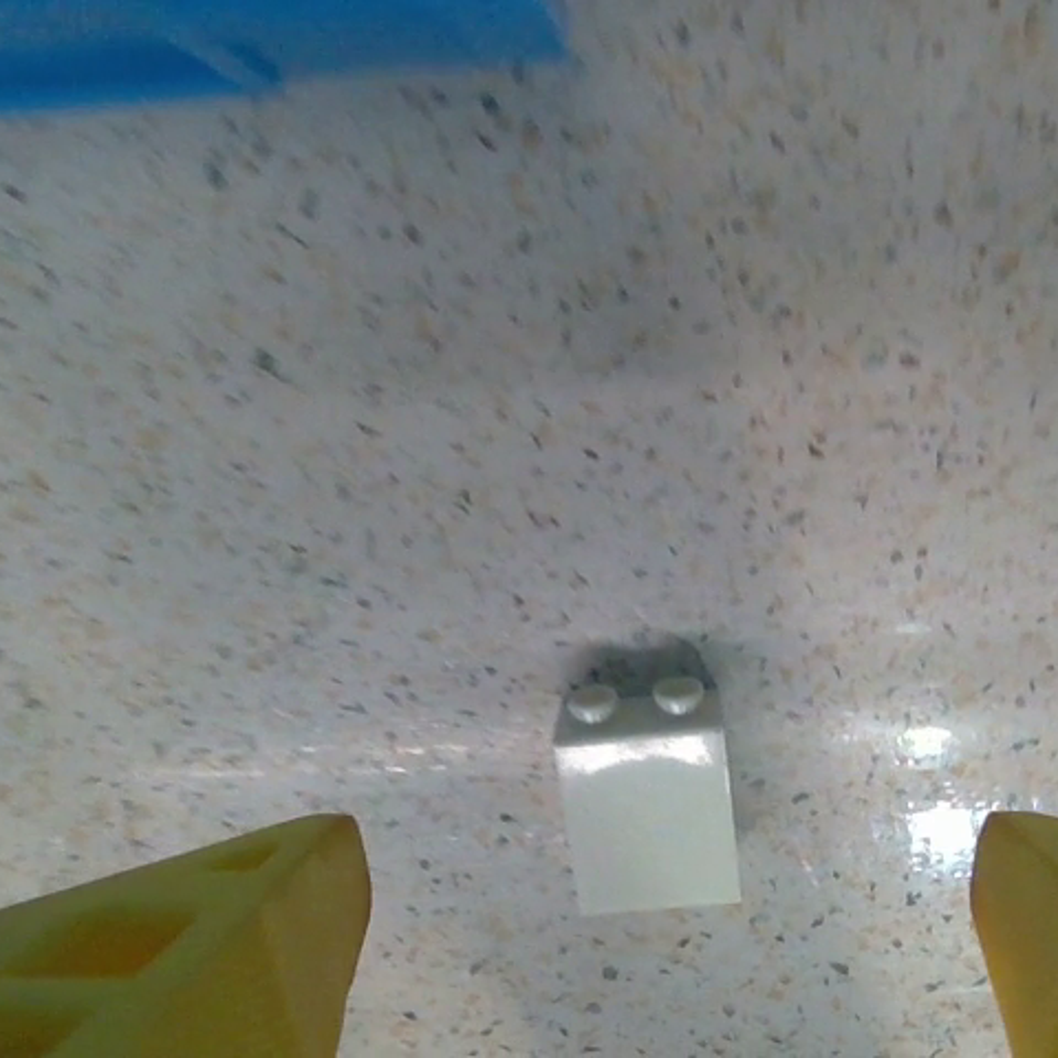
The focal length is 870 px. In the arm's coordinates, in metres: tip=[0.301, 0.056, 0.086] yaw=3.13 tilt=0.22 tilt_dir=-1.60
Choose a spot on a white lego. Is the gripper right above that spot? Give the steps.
White lego: at (649, 799)
Going straight down, the gripper lands at: (664, 626)
Offset right in the picture ≈ -0.003 m
Offset up in the picture ≈ -0.029 m
Picture right, in the arm's axes = (cos(yaw), sin(yaw)) = (cos(3.13), sin(3.13)) = (-1.000, 0.012)
Picture up, in the arm's axes = (-sin(yaw), cos(yaw)) = (-0.012, -1.000)
Move = offset right * picture right + offset up * picture up = -0.003 * (-1.000, 0.012) + (-0.029) * (-0.012, -1.000) = (0.003, 0.029) m
Goal = tip + move = (0.301, 0.056) + (0.003, 0.029) = (0.304, 0.085) m
Length of the move = sqrt(0.003^2 + 0.029^2) = 0.029 m
Lined up (within 0.02 m)? 0.029 >= 0.02, so no
